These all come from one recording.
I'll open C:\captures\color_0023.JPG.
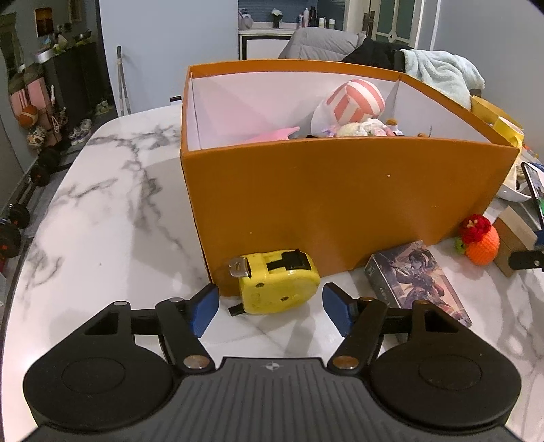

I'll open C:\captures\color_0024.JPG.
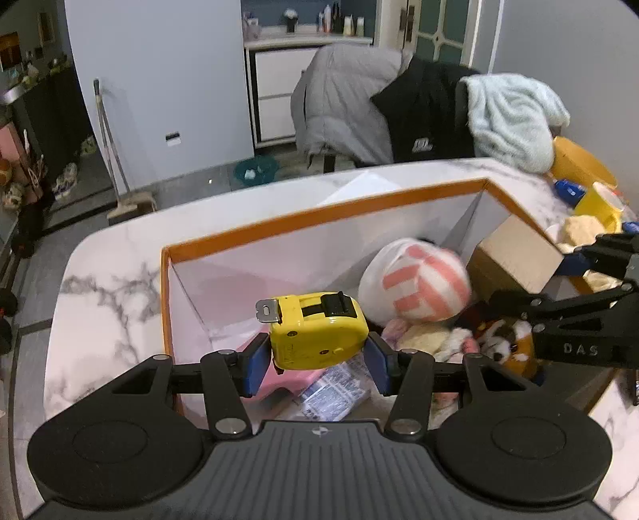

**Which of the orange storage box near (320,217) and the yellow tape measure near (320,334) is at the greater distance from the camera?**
orange storage box

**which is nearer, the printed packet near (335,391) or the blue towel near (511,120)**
printed packet

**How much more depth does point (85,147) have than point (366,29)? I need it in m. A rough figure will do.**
0.78

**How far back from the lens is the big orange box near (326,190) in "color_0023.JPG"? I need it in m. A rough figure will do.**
0.12

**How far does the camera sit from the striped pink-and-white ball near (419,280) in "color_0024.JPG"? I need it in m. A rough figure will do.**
0.18

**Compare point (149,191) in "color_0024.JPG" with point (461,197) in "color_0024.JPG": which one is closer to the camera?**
point (461,197) in "color_0024.JPG"

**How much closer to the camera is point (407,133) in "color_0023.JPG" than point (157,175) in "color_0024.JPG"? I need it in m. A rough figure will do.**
1.24

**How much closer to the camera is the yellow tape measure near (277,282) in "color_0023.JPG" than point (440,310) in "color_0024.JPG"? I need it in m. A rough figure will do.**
0.05

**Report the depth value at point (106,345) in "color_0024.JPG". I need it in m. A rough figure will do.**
0.25

